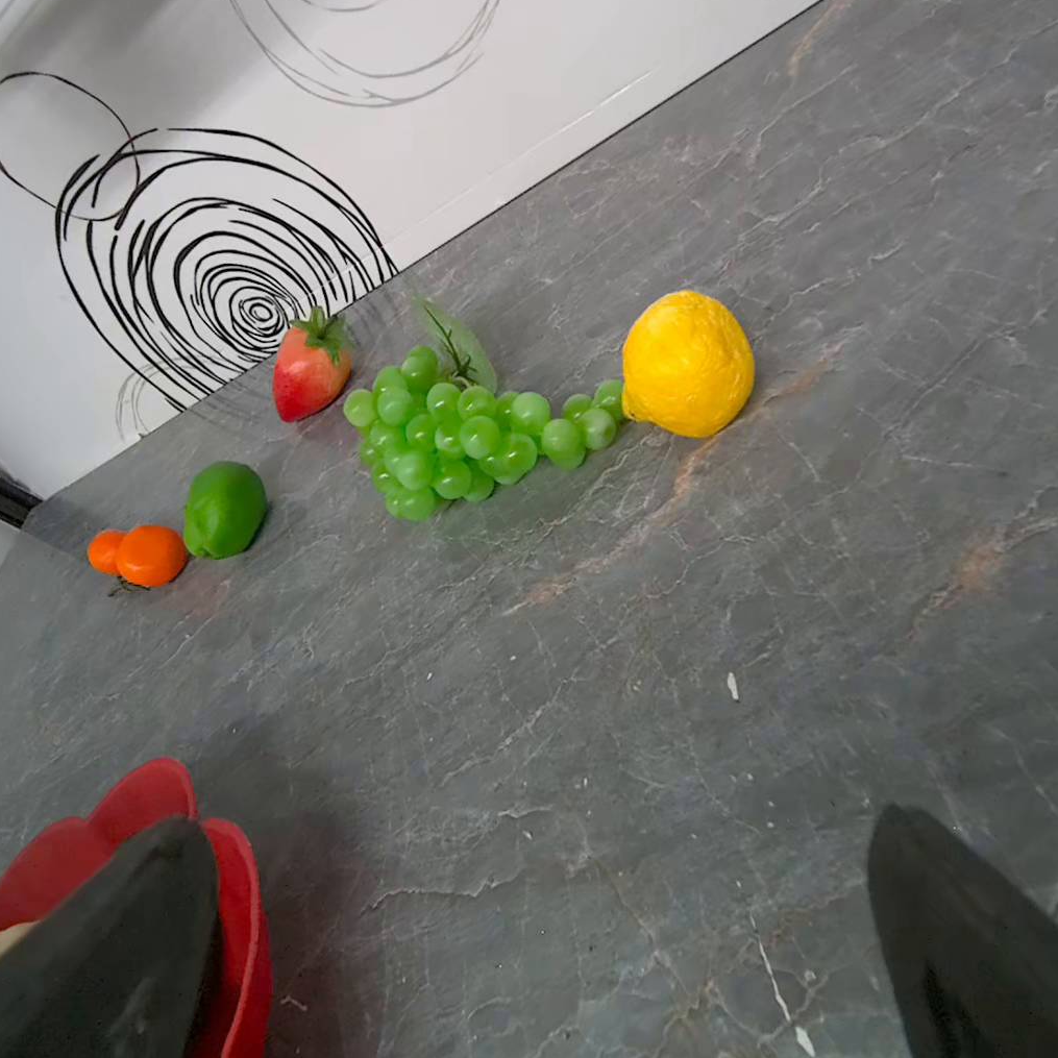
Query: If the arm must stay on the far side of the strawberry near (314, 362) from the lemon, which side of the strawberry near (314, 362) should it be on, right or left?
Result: left
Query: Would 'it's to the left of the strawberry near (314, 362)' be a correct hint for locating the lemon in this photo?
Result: no
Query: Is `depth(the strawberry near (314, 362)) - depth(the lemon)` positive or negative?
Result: positive
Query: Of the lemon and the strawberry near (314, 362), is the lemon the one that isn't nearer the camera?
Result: no
